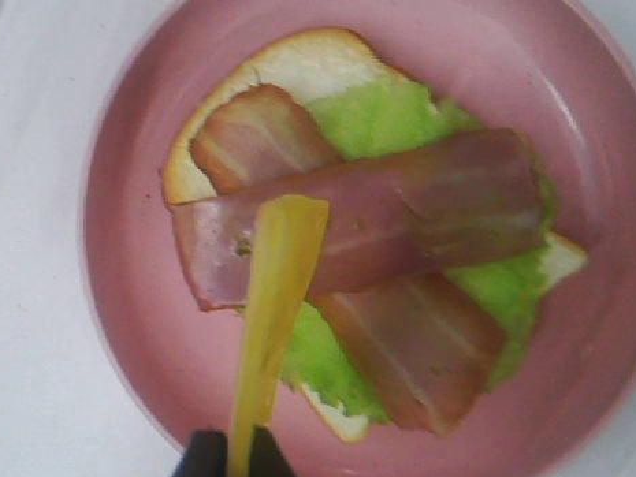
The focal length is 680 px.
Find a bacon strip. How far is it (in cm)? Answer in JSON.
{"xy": [454, 201], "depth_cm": 22.9}
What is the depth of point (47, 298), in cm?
29.3
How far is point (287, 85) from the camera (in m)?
0.244
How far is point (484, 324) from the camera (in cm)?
23.3
